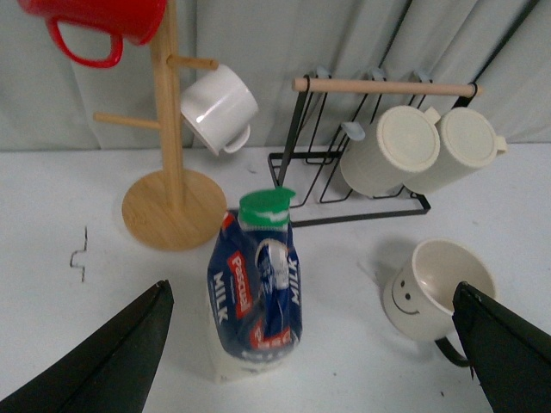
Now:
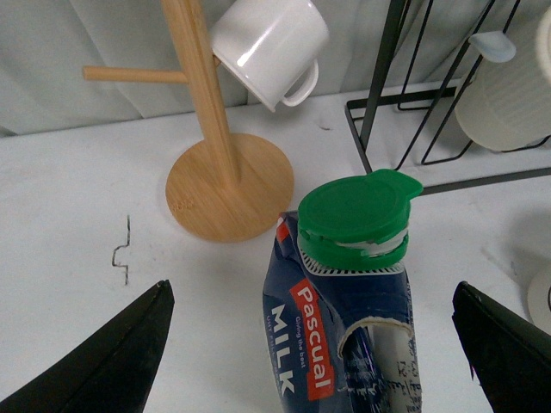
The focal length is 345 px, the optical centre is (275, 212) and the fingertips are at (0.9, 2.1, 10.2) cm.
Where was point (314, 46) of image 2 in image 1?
[248, 115]
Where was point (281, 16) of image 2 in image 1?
[228, 94]
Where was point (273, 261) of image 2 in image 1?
[218, 243]
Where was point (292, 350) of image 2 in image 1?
[227, 296]
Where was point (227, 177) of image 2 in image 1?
[176, 200]
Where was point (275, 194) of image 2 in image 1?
[212, 216]
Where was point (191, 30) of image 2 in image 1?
[170, 98]
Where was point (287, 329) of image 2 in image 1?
[224, 285]
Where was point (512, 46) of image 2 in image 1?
[363, 132]
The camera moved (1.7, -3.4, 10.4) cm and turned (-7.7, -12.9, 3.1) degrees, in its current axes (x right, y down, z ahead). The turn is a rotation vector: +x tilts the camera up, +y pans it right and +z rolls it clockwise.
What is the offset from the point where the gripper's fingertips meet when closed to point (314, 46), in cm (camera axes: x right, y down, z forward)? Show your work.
In image 1: (248, 115)
Lens distortion: small, but there's too little parallax to triangulate reliably
Depth ~ 23.7 cm
Right of the camera = (x - centre x) * depth / focal length = (314 - 275) * 23.7 / 345 = 2.7 cm
Down from the camera = (y - centre y) * depth / focal length = (46 - 212) * 23.7 / 345 = -11.4 cm
From the fingertips = (right, down, depth) - fingertips = (2.7, -11.4, 23.7) - (0.9, 2.1, 10.2) = (1.8, -13.5, 13.5) cm
If I closed now, would that point be between the fingertips? no
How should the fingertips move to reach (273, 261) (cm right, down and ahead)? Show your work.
In image 1: (218, 243)
Lens distortion: small
Without the rotation = (218, 243) rotated by (7.7, 12.9, -3.1) degrees = (297, 197)
Shift in y = 197 - 261 = -64 px
Pixels from centre = 197 - 212 = -15 px
Depth = (focal length * move down - pixels from centre * move ahead) / shift = (345 * (-3.4) - (-15) * 10.4) / (-64) = (-1173 - (-156)) / (-64) = -1017 / (-64) = 15.9 cm
Right of the camera = (x - centre x) * depth / focal length = (273 - 275) * 15.9 / 345 = -0.1 cm
Down from the camera = (y - centre y) * depth / focal length = (261 - 212) * 15.9 / 345 = 2.3 cm
From the fingertips = (right, down, depth) - fingertips = (-0.1, 2.3, 15.9) - (0.9, 2.1, 10.2) = (-1.0, 0.2, 5.7) cm
If I closed now, would that point be between the fingertips? no
